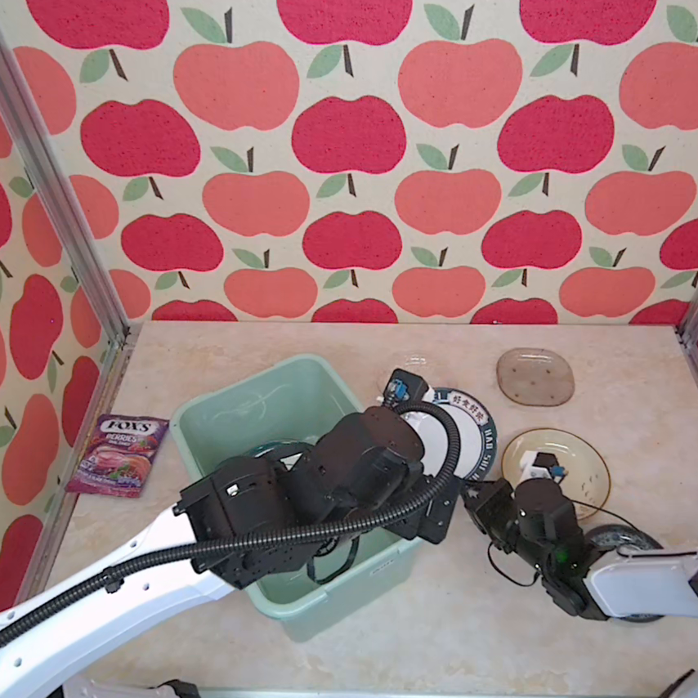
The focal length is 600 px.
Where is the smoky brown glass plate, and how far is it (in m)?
(528, 376), 1.157 m
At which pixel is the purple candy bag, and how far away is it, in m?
(116, 458), 1.003 m
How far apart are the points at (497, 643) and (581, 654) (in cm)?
11.6
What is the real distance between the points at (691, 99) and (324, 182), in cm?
59.4
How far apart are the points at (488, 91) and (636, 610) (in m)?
0.76
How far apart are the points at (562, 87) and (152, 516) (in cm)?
92.8
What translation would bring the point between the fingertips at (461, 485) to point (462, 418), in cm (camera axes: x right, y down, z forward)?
0.6, -10.1, 3.0
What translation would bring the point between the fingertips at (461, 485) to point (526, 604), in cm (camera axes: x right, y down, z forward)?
9.0, 16.8, -4.1
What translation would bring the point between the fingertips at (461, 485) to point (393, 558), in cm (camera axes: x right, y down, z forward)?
-11.1, 5.8, -18.9
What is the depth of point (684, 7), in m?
0.83
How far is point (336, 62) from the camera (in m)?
0.89
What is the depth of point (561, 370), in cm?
115.3
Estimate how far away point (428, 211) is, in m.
1.08
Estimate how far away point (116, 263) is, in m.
1.15
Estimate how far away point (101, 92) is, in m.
0.91
